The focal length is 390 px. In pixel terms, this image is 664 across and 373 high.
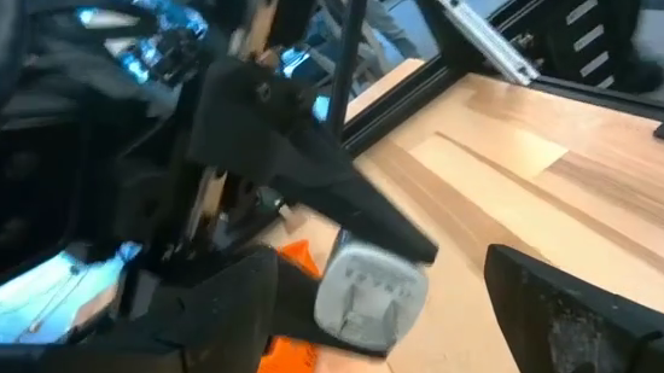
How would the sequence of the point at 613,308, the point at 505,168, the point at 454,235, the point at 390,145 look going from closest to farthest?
the point at 613,308, the point at 454,235, the point at 505,168, the point at 390,145

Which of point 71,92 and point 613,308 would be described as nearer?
point 613,308

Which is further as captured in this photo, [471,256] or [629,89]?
[629,89]

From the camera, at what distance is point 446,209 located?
0.355 meters

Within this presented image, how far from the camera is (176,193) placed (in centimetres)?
13.3

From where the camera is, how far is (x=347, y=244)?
11.4cm

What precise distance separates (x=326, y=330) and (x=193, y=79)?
0.086 metres

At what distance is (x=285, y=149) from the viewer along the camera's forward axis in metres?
0.114

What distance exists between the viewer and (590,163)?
297mm

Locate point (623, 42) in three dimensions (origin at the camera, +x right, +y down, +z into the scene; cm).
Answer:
(42.1, -20.8, 54.4)

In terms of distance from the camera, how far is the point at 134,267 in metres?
0.133

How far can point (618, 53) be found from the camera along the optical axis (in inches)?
21.66

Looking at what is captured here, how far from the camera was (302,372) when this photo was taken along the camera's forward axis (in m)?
0.291

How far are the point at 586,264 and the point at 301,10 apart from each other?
0.230 m

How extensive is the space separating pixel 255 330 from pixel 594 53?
64.2 cm

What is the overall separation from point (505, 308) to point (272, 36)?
12.3 cm

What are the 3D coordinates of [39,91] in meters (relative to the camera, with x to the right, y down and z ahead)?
(-0.076, -0.025, 0.105)

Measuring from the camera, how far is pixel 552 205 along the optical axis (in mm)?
290

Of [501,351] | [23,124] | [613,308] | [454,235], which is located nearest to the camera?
[613,308]

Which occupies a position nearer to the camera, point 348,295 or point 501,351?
point 348,295

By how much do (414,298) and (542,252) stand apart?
19.9 centimetres

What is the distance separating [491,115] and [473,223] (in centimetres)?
15.9

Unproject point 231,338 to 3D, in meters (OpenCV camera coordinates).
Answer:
(-0.019, 0.029, 0.074)
